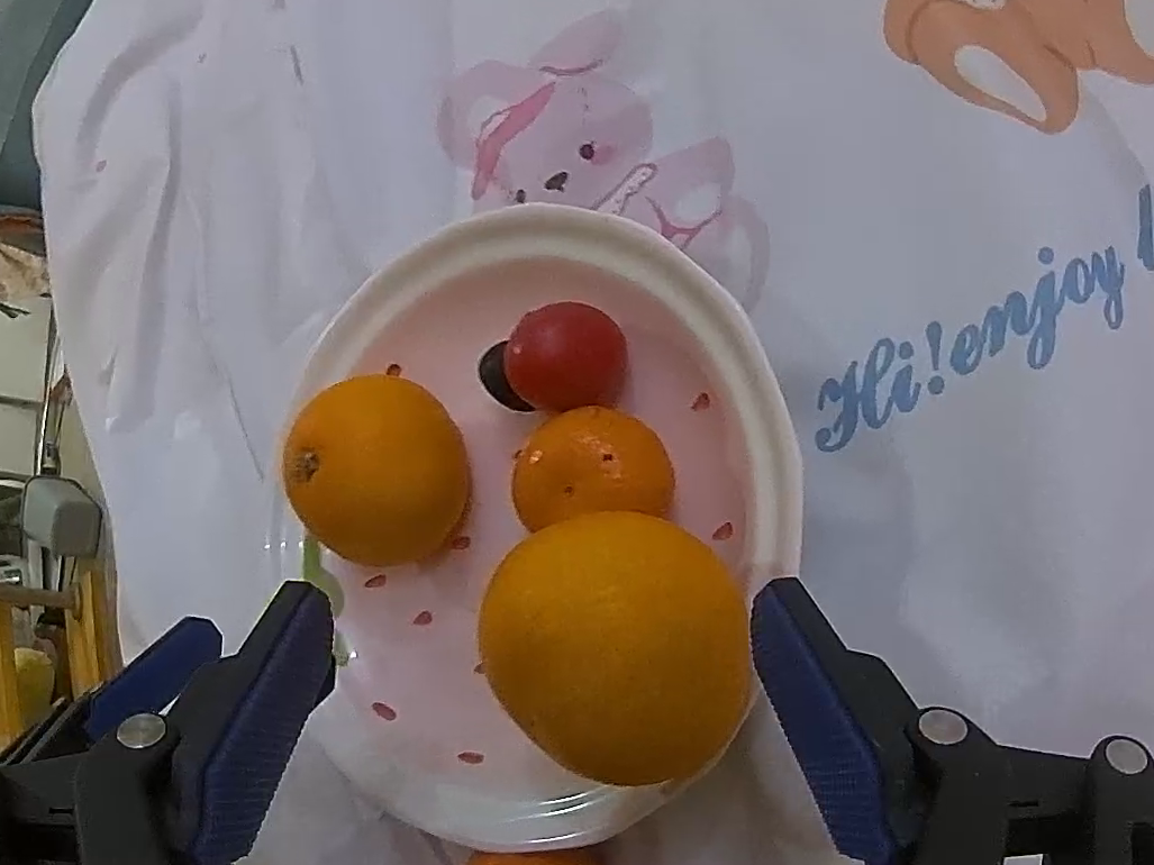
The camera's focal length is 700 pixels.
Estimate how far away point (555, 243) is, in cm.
20.8
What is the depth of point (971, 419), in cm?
13.8
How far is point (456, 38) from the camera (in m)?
0.27
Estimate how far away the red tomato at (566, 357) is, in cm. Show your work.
Actual size ≈ 3.4 cm
Edge pixels: (505, 357), (626, 357)
Size in the image = 626 − 505 = 121 px
Distance from the camera = focal length × actual size ÷ size in the image = 700 × 3.4 ÷ 121 = 19.7 cm
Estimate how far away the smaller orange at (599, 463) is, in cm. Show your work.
Actual size ≈ 4.1 cm
Edge pixels: (512, 474), (668, 456)
Size in the image = √((668 − 512)² + (474 − 456)²) = 157 px
Distance from the camera = focal length × actual size ÷ size in the image = 700 × 4.1 ÷ 157 = 18.3 cm
